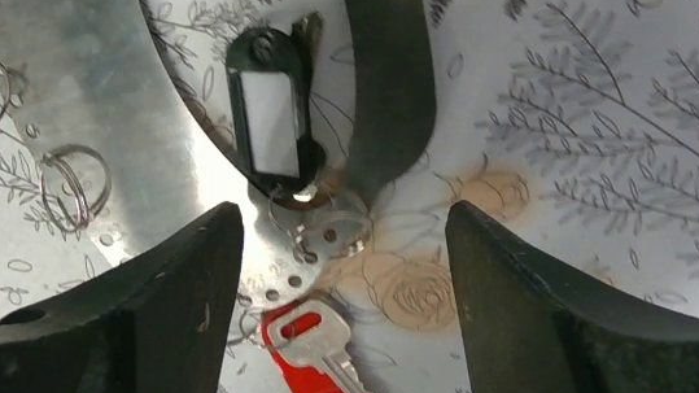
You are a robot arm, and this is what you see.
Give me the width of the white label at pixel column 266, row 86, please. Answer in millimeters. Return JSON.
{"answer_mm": 13}
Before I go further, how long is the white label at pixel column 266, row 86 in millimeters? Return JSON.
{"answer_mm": 29}
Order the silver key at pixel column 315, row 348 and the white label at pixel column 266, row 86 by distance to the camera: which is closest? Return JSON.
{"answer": "white label"}
